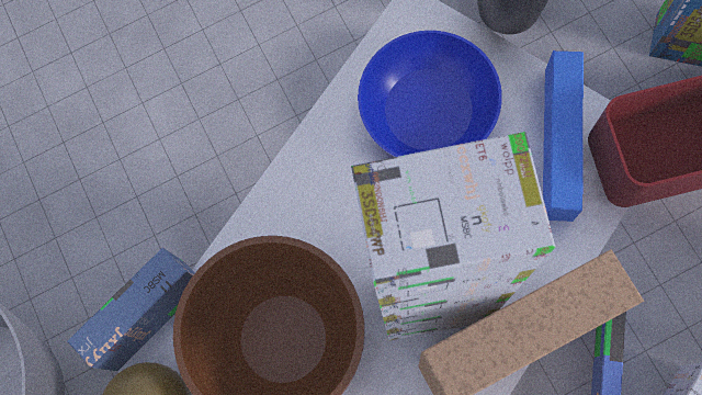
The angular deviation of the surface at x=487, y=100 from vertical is 36 deg.
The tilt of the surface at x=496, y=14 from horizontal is 85 deg.
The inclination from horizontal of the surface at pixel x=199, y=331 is 73 deg.
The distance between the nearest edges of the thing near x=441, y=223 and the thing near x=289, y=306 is 0.5 inches.
